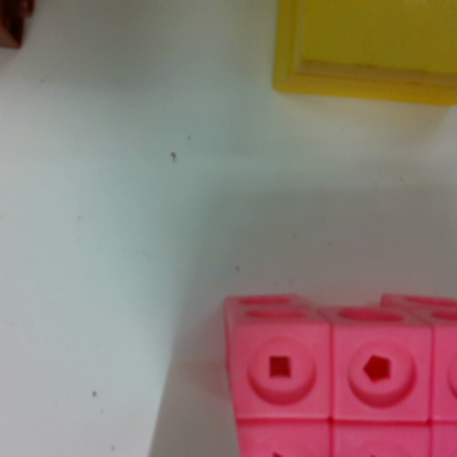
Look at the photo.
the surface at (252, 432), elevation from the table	4.0cm.
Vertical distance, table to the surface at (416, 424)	4.0cm.
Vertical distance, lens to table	15.1cm.
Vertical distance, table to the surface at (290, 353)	3.9cm.
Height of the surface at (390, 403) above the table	4.0cm.
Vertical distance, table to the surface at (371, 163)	0.0cm.
